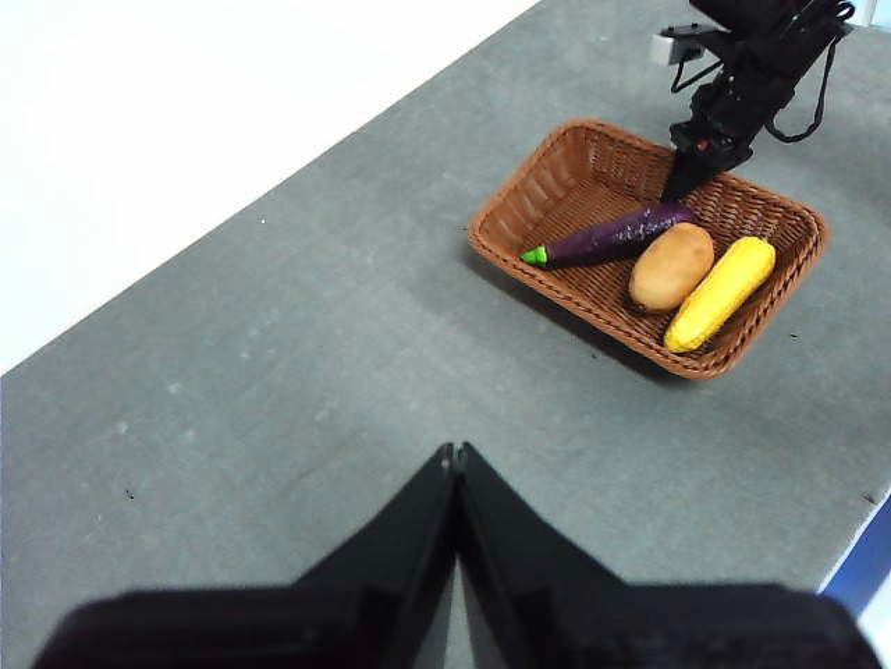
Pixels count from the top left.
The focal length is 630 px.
[request] With x growing to the right, is centre_x minus the eggplant's x less than zero?
[reply] yes
[request] To move the potato off the picture by the shortest route, should it be slid right or left?
[reply] right
[request] Assuming x increases rightward, does the wicker basket at pixel (592, 173) have a larger x-coordinate than the image's centre pixel?
[reply] yes
[request] A person stands in front of the camera, facing it. Which of their hands, left or right, is nearer to the eggplant?
[reply] left
[request] Which way should the yellow corn cob slide to reach the farther side edge of the photo, left or right?
[reply] left
